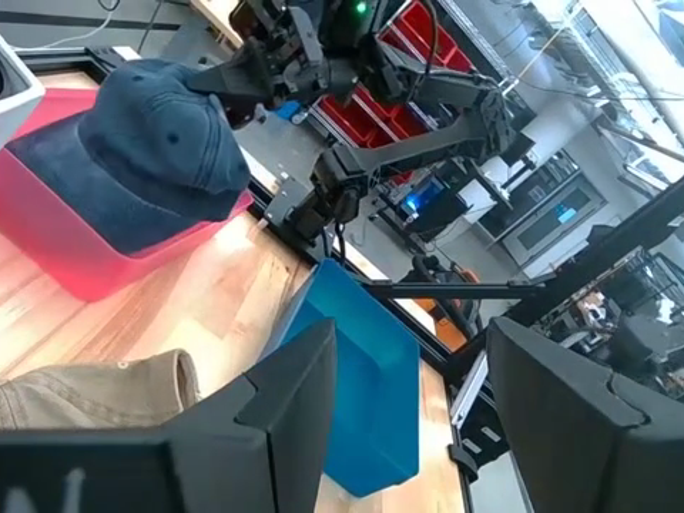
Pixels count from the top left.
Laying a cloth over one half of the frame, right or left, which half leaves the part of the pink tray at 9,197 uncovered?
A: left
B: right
B: right
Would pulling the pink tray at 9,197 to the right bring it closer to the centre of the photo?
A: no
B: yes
B: yes
